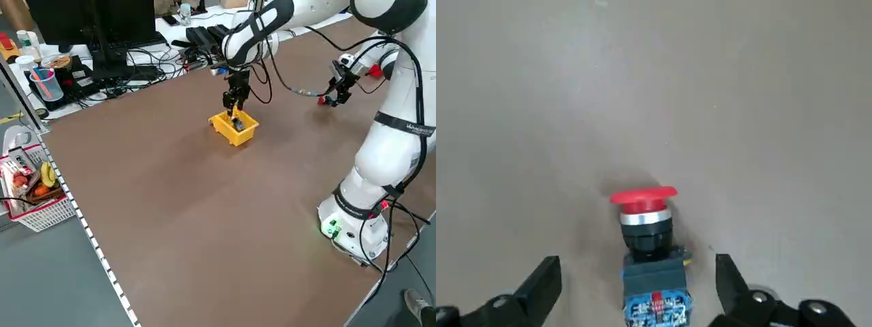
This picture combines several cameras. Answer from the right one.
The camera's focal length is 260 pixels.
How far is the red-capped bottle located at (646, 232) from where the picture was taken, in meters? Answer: Approx. 0.138 m
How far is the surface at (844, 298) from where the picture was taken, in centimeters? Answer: Approx. 16.9 cm
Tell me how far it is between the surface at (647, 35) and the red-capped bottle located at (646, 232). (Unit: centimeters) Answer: Approx. 13.3 cm
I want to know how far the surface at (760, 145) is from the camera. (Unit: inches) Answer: Approx. 7.0 in
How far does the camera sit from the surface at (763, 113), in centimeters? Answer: Approx. 18.1 cm
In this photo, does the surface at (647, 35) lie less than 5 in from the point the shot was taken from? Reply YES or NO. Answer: NO
